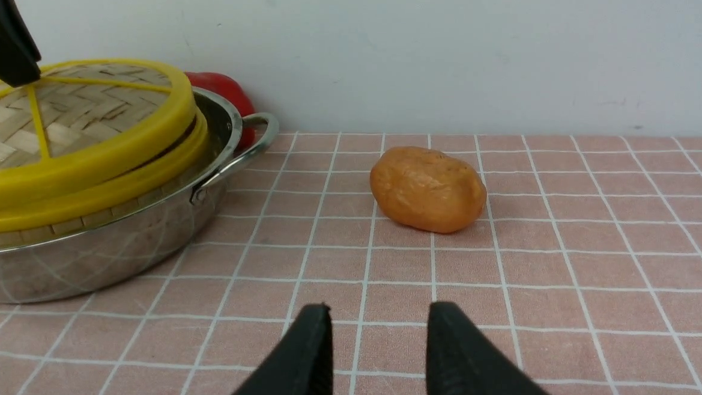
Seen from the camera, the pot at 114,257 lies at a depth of 29.6cm.
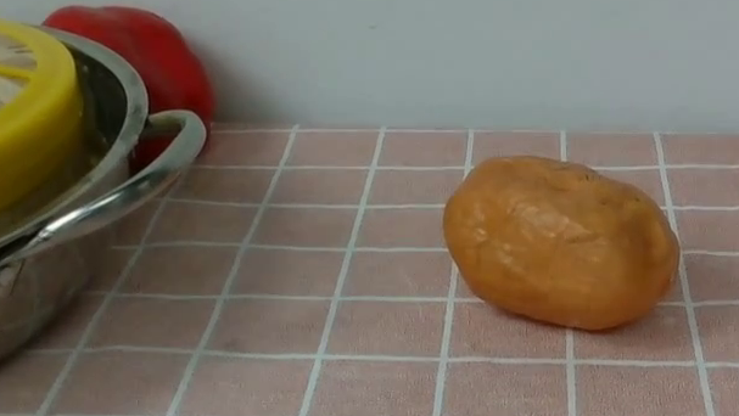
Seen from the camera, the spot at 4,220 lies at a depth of 30.9cm.
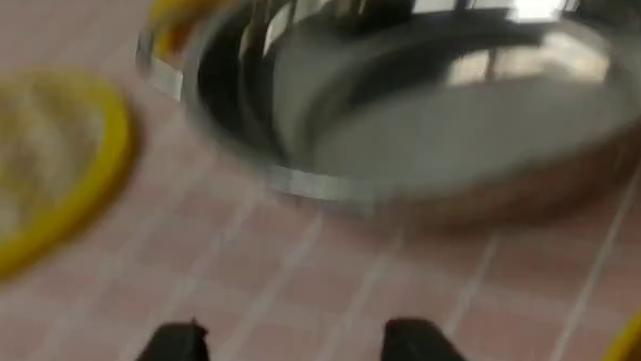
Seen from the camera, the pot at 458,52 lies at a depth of 49.2cm.
